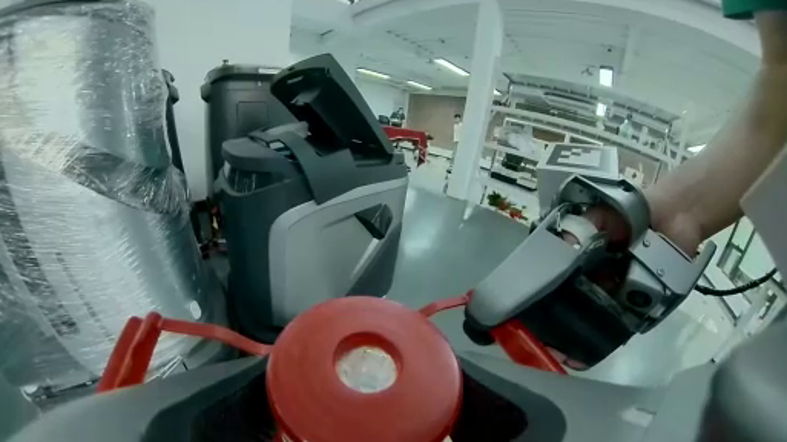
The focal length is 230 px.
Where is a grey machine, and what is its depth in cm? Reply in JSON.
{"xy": [312, 192], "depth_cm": 53.4}
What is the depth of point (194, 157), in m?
1.455
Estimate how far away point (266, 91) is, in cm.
96.5
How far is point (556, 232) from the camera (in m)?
0.120
